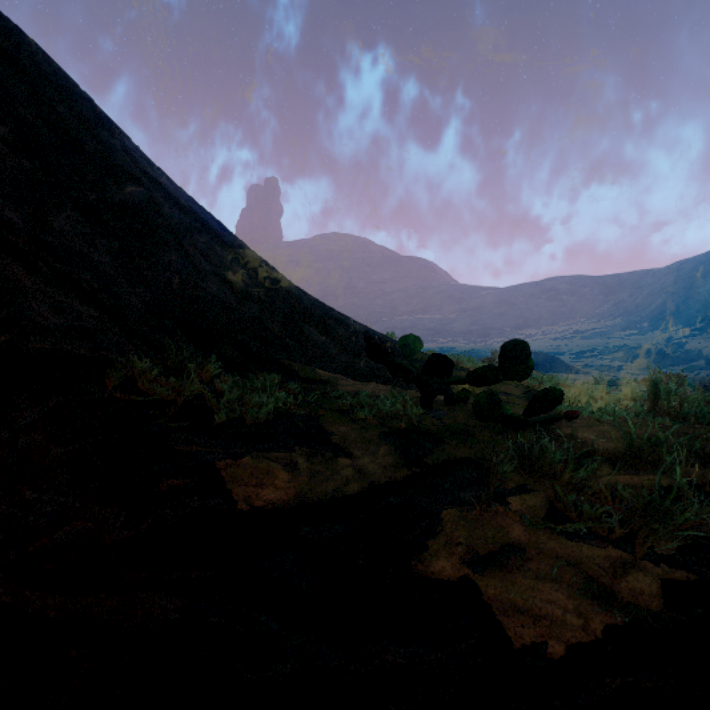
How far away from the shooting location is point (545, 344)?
7201 cm

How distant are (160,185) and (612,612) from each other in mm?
4958

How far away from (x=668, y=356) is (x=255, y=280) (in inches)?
2353

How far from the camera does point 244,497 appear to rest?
5.36 ft

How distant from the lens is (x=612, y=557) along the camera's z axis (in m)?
1.38

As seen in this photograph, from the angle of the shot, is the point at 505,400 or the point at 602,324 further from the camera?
the point at 602,324

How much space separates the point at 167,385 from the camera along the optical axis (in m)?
2.33

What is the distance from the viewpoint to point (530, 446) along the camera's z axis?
76.4 inches

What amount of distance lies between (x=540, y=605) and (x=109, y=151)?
494 centimetres

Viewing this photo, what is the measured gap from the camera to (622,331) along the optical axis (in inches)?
2768

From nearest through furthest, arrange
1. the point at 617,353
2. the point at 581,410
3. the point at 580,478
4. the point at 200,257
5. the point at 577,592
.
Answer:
the point at 577,592, the point at 580,478, the point at 581,410, the point at 200,257, the point at 617,353

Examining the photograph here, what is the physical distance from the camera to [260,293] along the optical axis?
4.52m

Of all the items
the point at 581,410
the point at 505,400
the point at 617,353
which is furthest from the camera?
the point at 617,353

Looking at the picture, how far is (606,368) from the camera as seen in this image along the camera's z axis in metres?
51.3

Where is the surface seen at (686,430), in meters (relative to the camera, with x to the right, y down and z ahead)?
(1.80, 0.42, 2.38)

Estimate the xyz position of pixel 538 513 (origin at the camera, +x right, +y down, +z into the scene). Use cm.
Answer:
(69, 60, 161)

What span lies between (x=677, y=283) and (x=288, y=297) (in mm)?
88632

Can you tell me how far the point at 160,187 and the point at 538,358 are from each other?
44258 mm

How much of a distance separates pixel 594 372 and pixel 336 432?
48.4 metres

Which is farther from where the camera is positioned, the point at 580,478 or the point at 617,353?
the point at 617,353

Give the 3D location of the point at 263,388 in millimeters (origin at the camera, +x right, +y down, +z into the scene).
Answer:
(-574, 206, 2607)

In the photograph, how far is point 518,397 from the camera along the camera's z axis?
514 centimetres

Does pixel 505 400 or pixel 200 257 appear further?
pixel 505 400
